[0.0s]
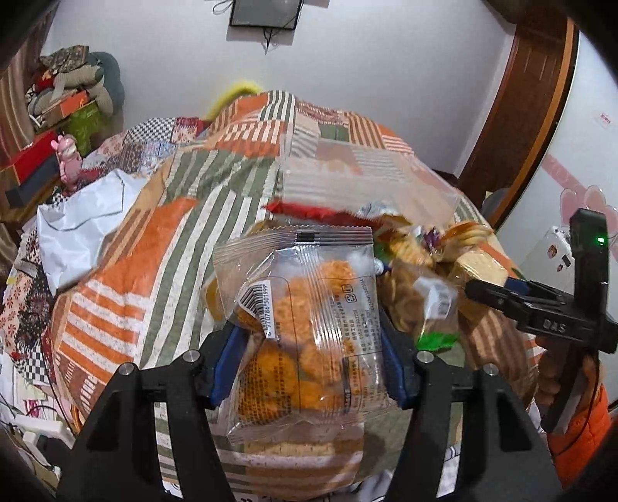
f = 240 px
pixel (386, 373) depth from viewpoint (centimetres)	8.0
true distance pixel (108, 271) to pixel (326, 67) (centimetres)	160.7
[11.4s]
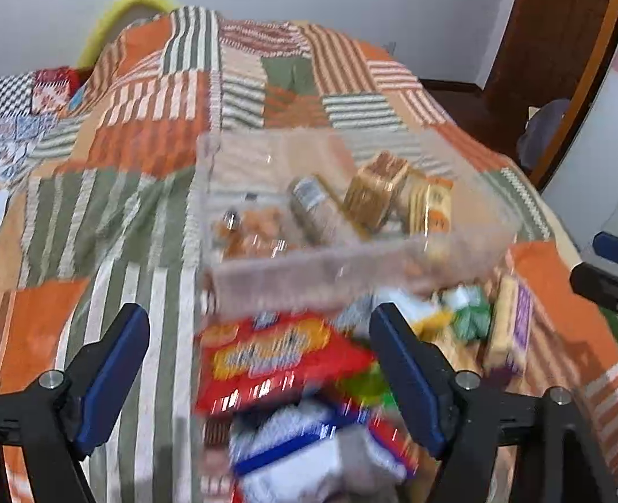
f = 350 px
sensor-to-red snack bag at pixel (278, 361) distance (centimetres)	16.8
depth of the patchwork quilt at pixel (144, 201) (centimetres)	29.1
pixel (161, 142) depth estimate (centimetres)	40.8
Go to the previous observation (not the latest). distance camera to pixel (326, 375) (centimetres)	8.1
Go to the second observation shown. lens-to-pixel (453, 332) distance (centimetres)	23.5
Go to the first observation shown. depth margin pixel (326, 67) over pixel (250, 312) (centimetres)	112.1
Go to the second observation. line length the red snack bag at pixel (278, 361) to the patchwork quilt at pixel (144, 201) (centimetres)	20.6
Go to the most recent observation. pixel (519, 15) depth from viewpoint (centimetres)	149.4
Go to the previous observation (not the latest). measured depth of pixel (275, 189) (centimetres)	34.3
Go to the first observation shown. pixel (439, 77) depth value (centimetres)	128.5
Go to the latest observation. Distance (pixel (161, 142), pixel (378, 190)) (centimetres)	28.6
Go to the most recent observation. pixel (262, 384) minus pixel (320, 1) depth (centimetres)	-115.7
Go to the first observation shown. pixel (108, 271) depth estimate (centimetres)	19.9
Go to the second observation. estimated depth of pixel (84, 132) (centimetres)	41.0
